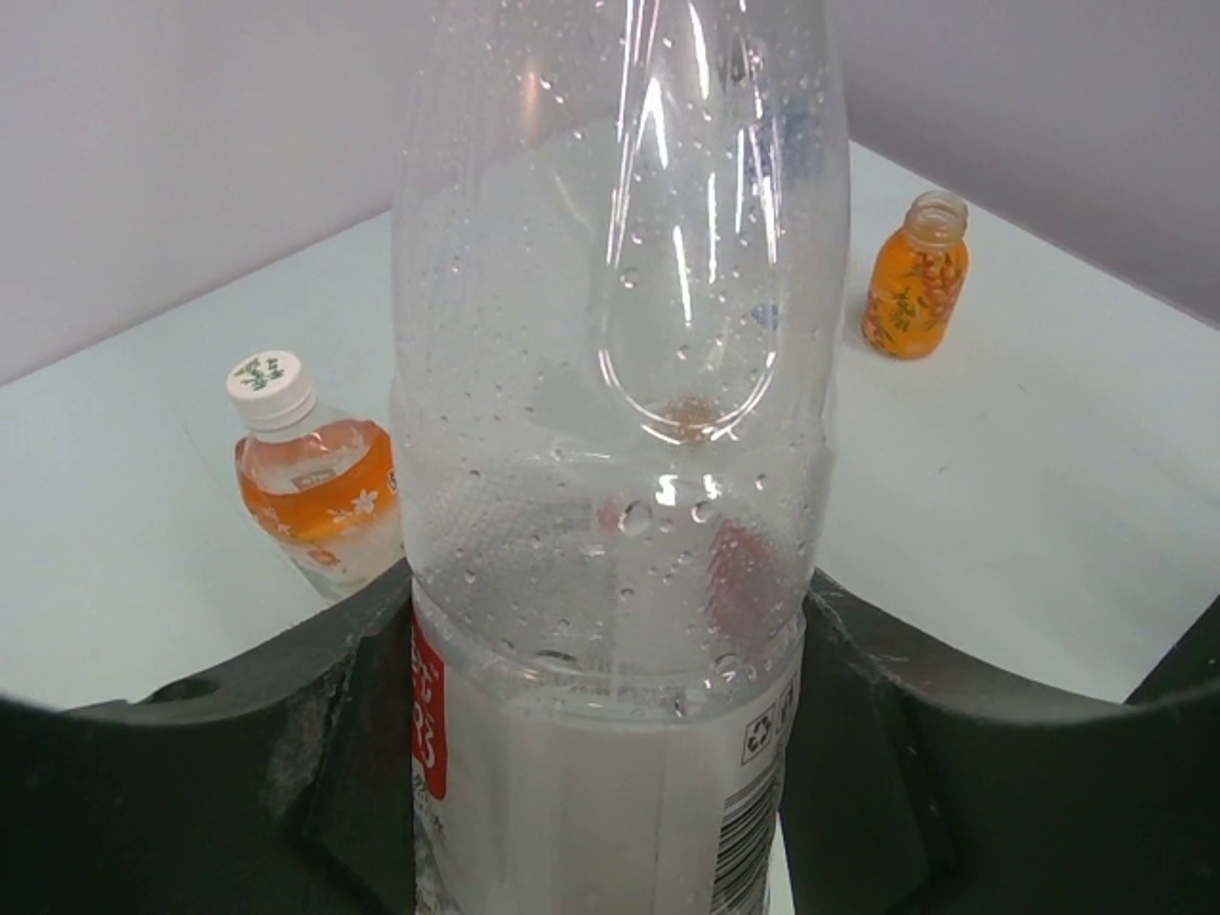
Input: In the real world, how wide is the cap?
Output: Around 2.8 cm across.
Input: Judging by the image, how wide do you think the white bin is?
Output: I don't see a white bin.
